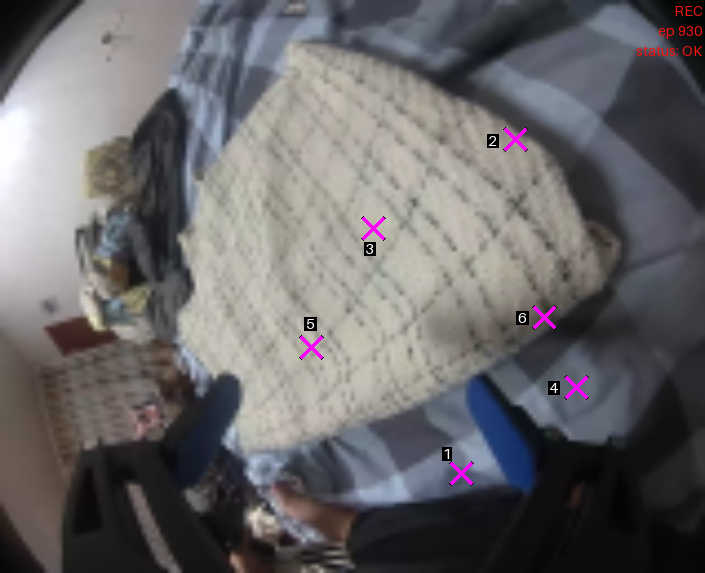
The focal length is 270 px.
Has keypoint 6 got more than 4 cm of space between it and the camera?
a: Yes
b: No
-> a
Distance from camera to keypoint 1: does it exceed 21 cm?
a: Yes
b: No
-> b
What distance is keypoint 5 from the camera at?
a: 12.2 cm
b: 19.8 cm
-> b
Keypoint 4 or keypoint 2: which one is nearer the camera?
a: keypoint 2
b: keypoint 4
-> a
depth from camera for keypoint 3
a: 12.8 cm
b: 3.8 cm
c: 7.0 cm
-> a
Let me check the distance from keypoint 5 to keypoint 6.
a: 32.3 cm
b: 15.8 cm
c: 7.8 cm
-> b
